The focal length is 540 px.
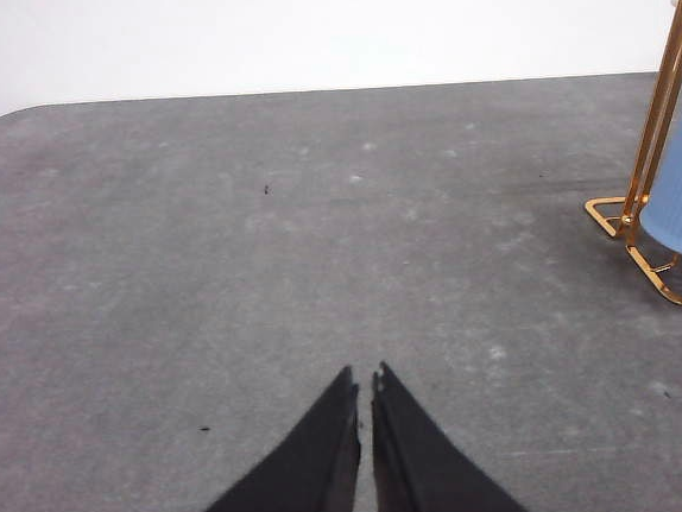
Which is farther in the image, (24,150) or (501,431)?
(24,150)

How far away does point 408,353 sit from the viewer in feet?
0.949

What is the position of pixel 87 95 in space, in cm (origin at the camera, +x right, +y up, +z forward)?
(-31.9, 20.2, 69.7)

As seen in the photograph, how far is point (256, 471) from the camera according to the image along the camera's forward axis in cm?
8.2

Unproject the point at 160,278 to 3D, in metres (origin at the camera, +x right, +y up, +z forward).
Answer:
(-0.119, -0.015, 0.364)

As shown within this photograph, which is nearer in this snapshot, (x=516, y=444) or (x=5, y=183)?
(x=516, y=444)

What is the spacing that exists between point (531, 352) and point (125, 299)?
0.245m

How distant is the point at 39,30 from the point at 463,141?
0.515m

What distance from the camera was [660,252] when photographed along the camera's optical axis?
35.1 centimetres

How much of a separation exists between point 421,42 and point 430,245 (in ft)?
1.287

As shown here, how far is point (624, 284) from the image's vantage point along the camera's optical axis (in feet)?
1.071

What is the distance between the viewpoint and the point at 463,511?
0.234 feet

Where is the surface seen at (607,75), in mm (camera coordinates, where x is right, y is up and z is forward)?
(347, 235, 691)

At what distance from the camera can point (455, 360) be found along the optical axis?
282 millimetres

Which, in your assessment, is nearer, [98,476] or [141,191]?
[98,476]

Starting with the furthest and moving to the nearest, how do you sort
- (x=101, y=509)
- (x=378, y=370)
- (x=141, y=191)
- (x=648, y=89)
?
(x=648, y=89), (x=141, y=191), (x=378, y=370), (x=101, y=509)

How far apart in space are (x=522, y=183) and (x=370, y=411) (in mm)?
380

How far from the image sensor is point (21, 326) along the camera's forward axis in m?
0.331

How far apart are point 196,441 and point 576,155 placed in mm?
410

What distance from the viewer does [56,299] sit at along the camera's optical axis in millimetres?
351

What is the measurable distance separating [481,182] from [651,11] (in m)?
0.409

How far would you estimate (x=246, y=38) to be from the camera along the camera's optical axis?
26.09 inches

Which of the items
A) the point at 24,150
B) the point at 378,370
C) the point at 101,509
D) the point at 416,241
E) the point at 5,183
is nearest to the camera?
the point at 101,509
